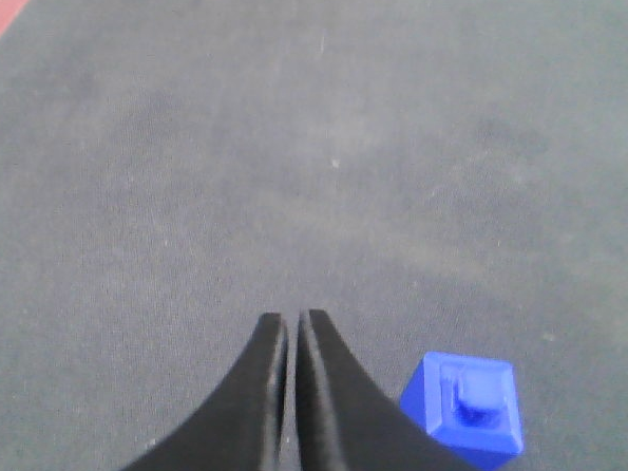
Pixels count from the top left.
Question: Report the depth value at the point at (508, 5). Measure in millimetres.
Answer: I'd say 609 mm.

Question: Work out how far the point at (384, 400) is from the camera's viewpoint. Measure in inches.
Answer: I'd say 3.4 in.

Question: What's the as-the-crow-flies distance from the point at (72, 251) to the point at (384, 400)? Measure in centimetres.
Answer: Somewhere around 34.5 cm.

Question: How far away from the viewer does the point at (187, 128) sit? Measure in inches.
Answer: 18.0 in from the camera.

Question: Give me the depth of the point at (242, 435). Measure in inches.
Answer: The camera is 3.0 in from the point at (242, 435).

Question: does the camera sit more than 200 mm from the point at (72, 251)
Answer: yes

